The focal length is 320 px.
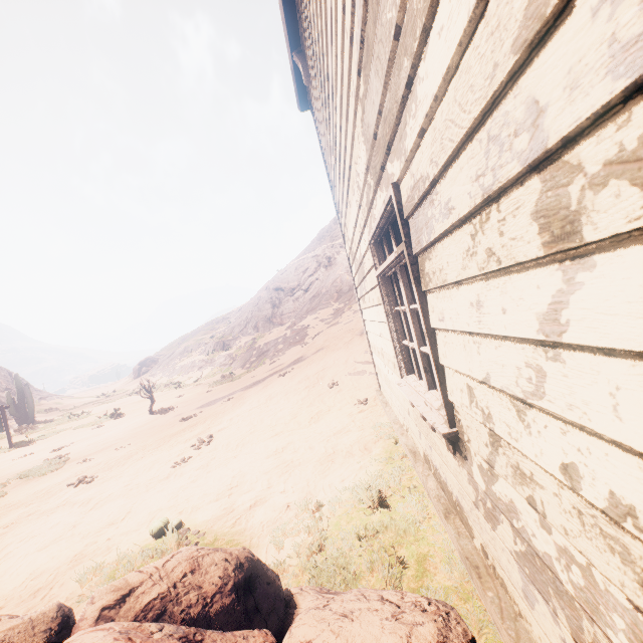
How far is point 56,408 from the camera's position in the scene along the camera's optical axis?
33281mm

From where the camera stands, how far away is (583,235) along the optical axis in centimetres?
64

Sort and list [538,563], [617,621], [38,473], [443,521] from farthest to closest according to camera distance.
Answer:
[38,473] → [443,521] → [538,563] → [617,621]

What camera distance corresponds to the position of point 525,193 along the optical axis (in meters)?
0.81

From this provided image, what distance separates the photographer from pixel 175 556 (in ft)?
6.91

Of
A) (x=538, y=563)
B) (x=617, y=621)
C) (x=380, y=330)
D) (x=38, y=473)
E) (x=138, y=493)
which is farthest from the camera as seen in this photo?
(x=38, y=473)

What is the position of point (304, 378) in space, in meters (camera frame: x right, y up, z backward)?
(-0.64, -2.20, -12.45)

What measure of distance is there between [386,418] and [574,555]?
706cm

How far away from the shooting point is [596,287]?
0.66 metres

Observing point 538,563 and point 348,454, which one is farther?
point 348,454

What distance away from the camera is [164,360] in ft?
154

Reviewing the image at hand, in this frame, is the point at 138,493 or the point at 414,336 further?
the point at 138,493

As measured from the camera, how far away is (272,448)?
766cm

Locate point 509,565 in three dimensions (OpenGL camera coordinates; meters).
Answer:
(0.91, -1.18, -1.56)

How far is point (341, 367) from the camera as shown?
40.7 ft

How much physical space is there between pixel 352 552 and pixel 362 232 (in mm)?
3611

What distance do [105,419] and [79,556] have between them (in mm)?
14982

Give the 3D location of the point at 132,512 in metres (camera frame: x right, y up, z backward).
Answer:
(-3.63, -3.67, -6.16)

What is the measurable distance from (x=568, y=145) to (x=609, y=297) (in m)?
0.32

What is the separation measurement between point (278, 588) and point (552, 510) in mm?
2110

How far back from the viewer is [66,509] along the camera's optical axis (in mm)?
7012

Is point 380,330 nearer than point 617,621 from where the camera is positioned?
No

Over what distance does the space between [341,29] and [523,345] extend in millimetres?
2546
